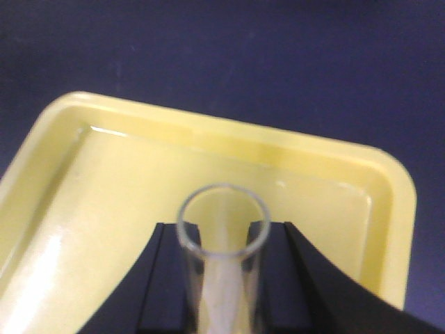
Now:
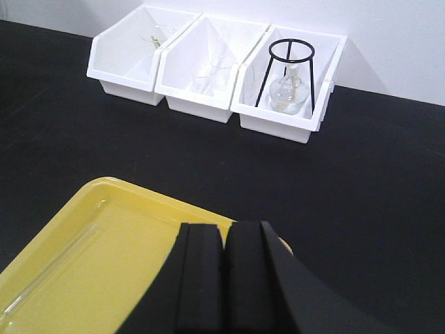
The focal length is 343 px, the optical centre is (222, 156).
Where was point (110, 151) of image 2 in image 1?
[80, 50]
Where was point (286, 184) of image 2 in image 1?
[366, 50]
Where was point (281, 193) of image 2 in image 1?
[359, 68]
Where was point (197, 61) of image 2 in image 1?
out of view
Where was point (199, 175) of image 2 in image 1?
[218, 63]
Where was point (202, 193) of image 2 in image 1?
[226, 91]
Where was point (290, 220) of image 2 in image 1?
[382, 112]
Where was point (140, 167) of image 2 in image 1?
[125, 67]
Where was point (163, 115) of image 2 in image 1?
out of view
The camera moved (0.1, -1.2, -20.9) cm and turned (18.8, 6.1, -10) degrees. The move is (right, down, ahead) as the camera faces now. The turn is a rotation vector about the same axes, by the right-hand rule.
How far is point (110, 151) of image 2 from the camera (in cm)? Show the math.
In image 1: (80, 50)
Lens distortion: small
Corrected for the turn = (80, 50) rotated by (-18.8, -6.1, 10) degrees = (56, 137)
Shift in x = 56 - 110 = -54 px
Pixels from centre = 56 - 222 = -166 px
Depth = (focal length * move right - pixels from centre * move ahead) / shift = (343 * 0.1 - (-166) * (-20.9)) / (-54) = (34.3 - 3469.4) / (-54) = -3435.1 / (-54) = 63.6 cm
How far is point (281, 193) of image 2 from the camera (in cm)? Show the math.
In image 1: (359, 68)
Lens distortion: small
Corrected for the turn = (359, 68) rotated by (-18.8, -6.1, 10) degrees = (319, 204)
Shift in x = 319 - 281 = 38 px
Pixels from centre = 319 - 222 = 97 px
Depth = (focal length * move right - pixels from centre * move ahead) / shift = (343 * 0.1 - 97 * (-20.9)) / 38 = (34.3 - (-2027.3)) / 38 = 2061.6 / 38 = 54.3 cm
